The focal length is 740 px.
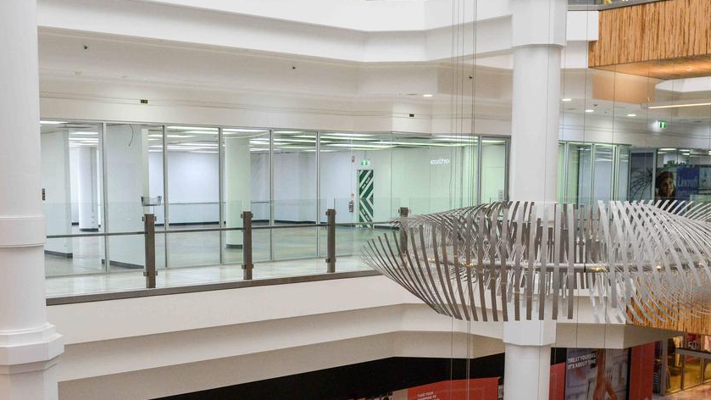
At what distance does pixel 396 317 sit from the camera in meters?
11.0

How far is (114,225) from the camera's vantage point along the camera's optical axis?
35.7 ft

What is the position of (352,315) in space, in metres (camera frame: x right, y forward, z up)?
(-0.04, 10.58, -1.68)

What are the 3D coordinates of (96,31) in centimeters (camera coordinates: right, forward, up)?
(-308, 891, 199)

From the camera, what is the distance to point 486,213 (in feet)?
16.4

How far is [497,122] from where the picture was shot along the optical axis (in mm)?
9625

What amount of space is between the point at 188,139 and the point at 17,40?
658 cm

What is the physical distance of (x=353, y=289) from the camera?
10229 mm

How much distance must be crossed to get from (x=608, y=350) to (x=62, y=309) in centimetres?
1128

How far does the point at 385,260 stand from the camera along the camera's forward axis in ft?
17.7

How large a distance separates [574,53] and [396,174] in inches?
167

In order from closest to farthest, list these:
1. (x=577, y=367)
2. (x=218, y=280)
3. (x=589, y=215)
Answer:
1. (x=589, y=215)
2. (x=218, y=280)
3. (x=577, y=367)

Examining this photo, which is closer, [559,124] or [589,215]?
[589,215]

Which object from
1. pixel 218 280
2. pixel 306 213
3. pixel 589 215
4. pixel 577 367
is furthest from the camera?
pixel 577 367

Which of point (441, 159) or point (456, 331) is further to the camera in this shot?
point (441, 159)

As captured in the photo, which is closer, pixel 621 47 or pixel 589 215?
pixel 589 215

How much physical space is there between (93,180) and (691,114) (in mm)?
8616

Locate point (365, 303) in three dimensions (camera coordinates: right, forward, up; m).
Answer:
(0.15, 10.40, -1.48)

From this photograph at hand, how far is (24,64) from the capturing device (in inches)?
228

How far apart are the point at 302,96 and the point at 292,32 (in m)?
2.59

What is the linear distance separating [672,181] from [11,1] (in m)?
7.85

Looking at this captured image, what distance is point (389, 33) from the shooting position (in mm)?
11187

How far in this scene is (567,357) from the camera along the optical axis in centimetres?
1458
